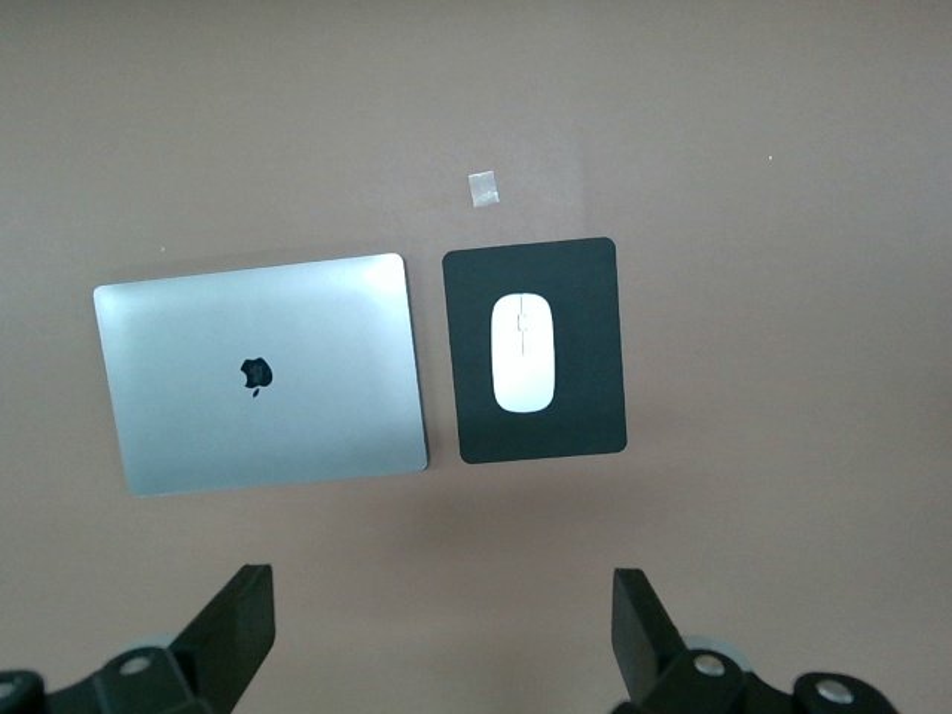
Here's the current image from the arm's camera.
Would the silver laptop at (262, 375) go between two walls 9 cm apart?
no

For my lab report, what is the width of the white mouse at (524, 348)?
6.0 cm

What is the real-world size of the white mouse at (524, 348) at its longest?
11.5 cm

